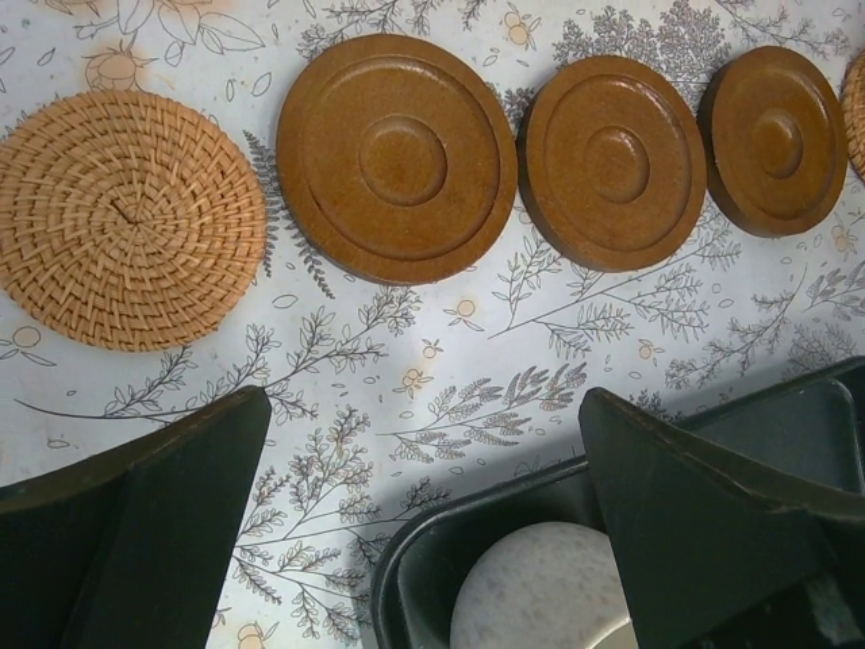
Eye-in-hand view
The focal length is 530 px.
Tell me which way, left or right, the TCP should go for the wooden coaster at 398,156.
Options: right | left
-> left
Say whether the woven coaster at 133,219 is left of the gripper.
Options: No | Yes
-> Yes
How far should I advance the hand so its fingertips are level with the wooden coaster at 398,156?
Options: 12.8 cm | 8.8 cm
-> 12.8 cm
